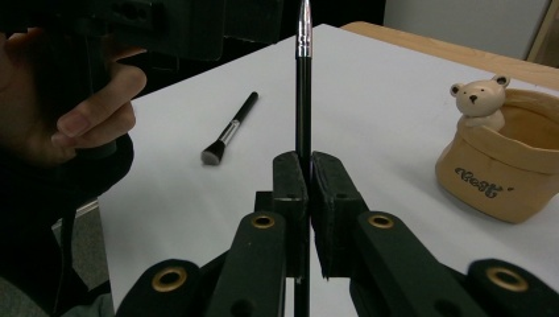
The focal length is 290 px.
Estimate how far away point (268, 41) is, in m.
0.16
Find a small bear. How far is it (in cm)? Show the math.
Pixel: (480, 95)
Edge pixels: (475, 126), (480, 81)
Size in the image = √((480 − 475)² + (126 − 81)²) = 45 px
True size ≈ 3.0 cm
Depth = focal length × true size ÷ size in the image = 290 × 3.0 ÷ 45 = 19.3 cm
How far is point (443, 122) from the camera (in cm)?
32.3
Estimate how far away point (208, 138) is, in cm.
37.6
